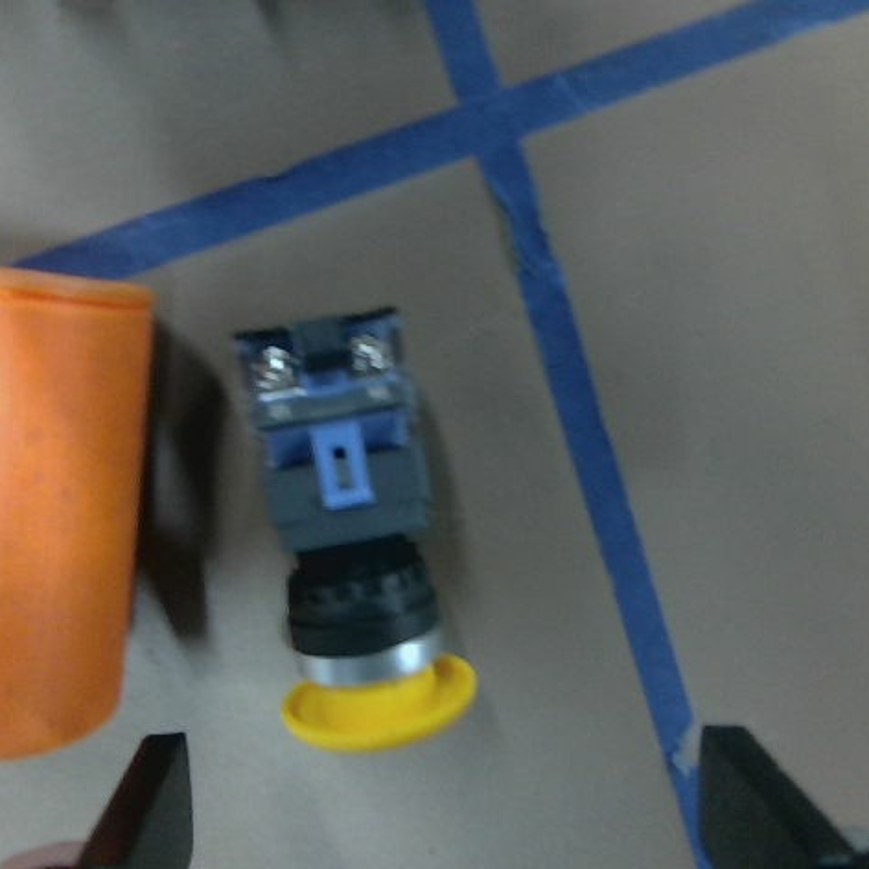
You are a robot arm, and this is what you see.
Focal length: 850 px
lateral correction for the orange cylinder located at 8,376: left
